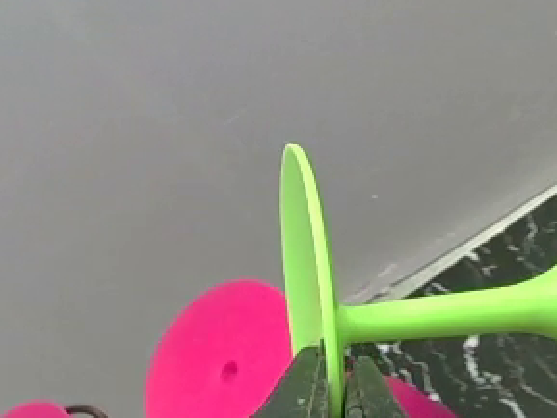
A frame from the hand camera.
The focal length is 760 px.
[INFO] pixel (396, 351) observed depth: 0.651 m
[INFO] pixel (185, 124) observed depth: 0.546 m
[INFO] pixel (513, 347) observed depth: 0.596 m
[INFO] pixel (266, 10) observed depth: 0.514 m
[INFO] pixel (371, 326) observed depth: 0.146 m
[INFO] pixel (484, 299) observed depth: 0.155 m
